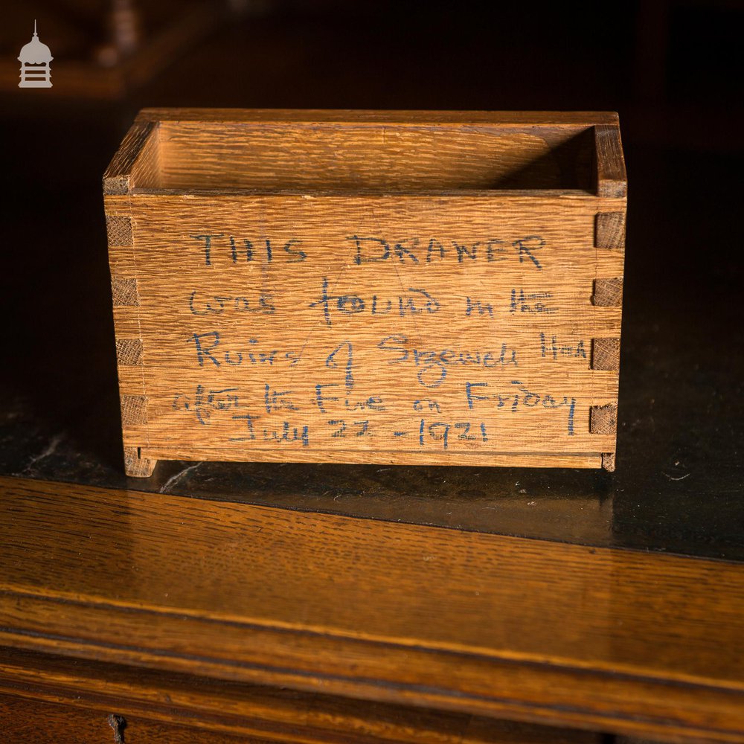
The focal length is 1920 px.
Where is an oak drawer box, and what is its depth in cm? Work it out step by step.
Location: (367, 288)
Edge pixels: (114, 284), (620, 288)
Size in pixels = √((620 - 114)² + (288 - 284)²) = 506 px
Actual size ≈ 17.0 cm
Distance = focal length · actual size / size in pixels = 1920 · 17.0 / 506 = 64.5 cm
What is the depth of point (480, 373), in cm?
64.4
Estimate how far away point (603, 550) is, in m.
0.62
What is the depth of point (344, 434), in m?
0.66
